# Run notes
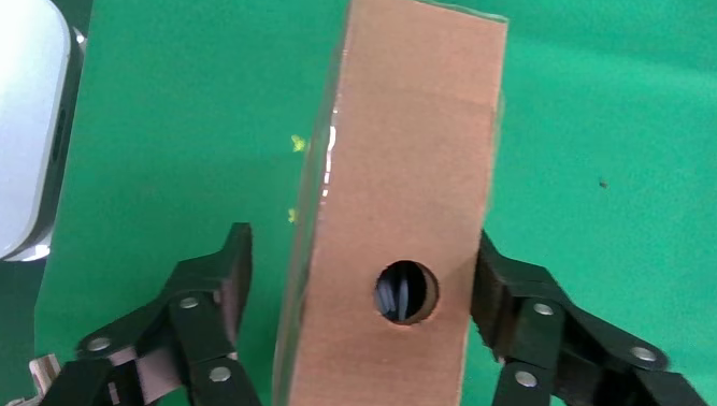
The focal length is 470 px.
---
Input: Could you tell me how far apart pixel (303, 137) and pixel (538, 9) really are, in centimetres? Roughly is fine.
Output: 23 cm
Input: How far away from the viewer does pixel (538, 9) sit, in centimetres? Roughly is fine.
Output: 41 cm
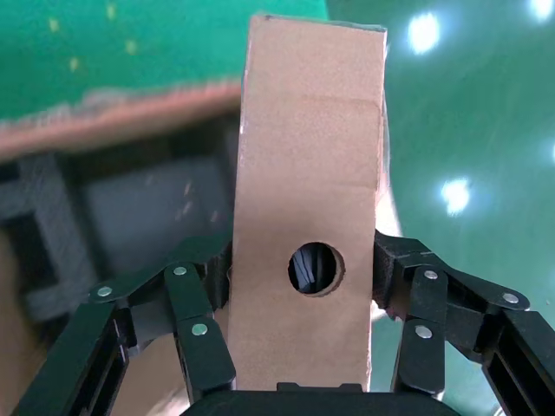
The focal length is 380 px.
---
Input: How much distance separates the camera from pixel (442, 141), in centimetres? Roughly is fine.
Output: 68 cm
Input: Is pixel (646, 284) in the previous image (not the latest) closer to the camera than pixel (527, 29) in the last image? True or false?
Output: true
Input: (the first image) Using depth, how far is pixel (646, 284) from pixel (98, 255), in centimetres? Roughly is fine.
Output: 45 cm
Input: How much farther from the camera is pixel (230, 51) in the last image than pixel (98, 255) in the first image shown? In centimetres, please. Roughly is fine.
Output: 20 cm
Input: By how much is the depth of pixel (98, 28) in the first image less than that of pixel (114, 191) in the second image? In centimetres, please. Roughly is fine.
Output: 20 cm
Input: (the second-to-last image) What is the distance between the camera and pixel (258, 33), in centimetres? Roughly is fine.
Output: 38 cm
